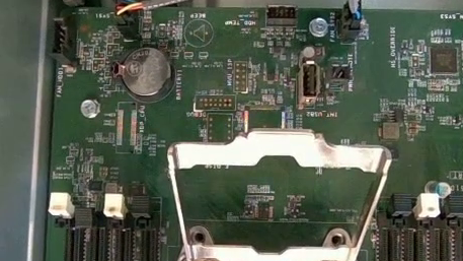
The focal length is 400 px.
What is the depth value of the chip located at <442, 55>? The depth is 165 millimetres.
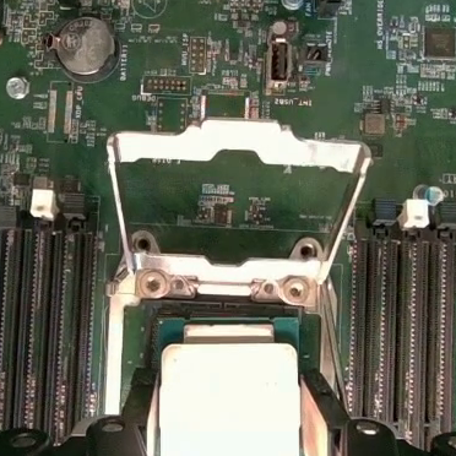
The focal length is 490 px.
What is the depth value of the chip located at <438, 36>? The depth is 167 millimetres.
